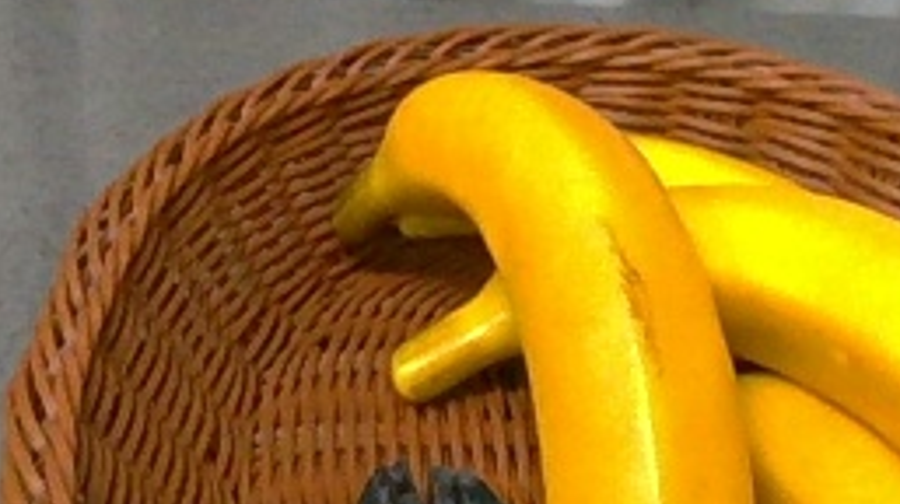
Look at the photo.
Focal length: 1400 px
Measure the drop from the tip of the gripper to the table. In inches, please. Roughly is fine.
7 inches.
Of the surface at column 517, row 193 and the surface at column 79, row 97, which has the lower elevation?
The surface at column 79, row 97.
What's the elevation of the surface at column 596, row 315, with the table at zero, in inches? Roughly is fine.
3 inches.
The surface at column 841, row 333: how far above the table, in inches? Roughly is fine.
3 inches.
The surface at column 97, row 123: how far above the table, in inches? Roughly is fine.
0 inches.
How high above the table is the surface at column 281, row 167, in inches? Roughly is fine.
2 inches.
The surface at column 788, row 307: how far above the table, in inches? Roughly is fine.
3 inches.
